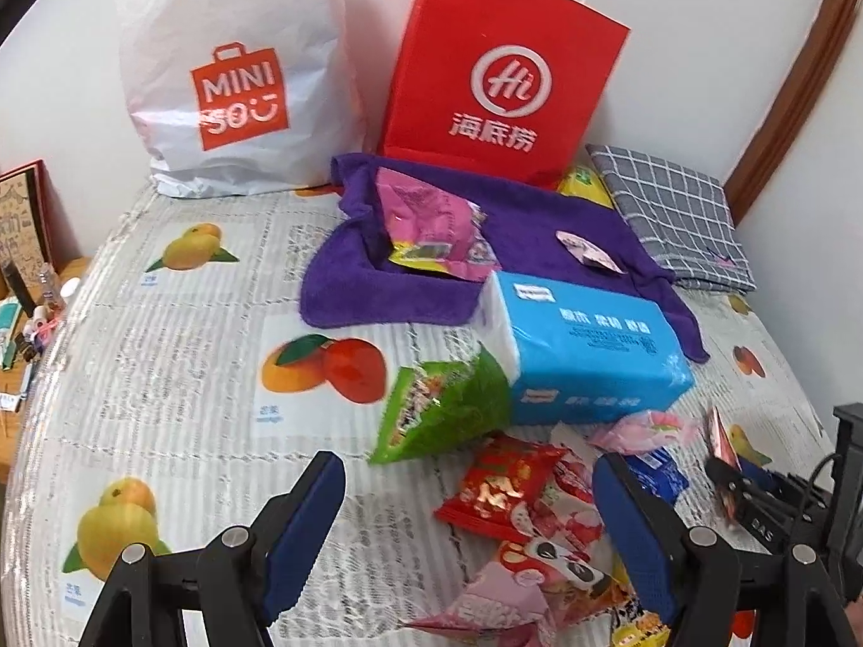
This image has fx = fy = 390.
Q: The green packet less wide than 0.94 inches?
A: No.
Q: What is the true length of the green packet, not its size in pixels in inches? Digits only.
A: 3.0
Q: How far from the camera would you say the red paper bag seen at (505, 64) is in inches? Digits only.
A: 12.4
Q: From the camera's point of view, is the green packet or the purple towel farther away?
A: purple towel
